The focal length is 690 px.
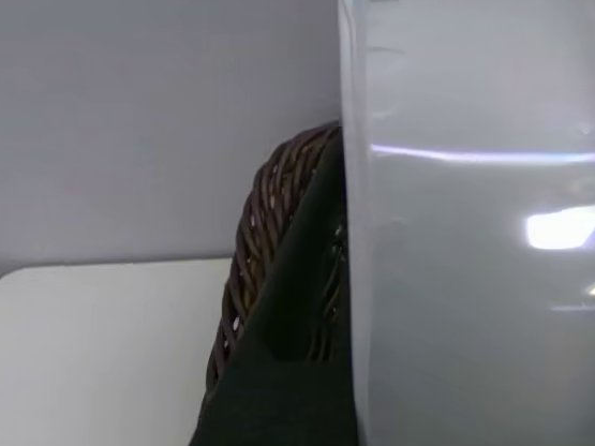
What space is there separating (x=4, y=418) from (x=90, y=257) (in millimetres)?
84

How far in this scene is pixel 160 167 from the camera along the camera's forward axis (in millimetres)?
301

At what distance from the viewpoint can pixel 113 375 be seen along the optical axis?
35.0cm

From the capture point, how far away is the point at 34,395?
36.0cm

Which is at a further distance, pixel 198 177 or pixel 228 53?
pixel 198 177

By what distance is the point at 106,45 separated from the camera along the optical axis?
0.24m

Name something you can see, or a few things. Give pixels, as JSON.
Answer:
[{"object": "whitish tape roll", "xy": [494, 320]}]

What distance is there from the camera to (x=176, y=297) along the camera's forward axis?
361mm

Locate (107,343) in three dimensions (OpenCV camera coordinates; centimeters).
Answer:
(-9.0, 5.8, 36.1)

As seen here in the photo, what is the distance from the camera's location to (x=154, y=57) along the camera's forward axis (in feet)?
0.79

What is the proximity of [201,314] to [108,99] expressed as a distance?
0.13 metres

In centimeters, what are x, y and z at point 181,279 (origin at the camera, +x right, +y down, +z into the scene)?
(-5.6, 2.8, 36.5)

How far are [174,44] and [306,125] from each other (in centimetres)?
5.6

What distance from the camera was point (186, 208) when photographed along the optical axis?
32.6 cm

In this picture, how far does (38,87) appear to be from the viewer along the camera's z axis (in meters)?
0.27

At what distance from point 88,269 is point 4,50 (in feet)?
0.53
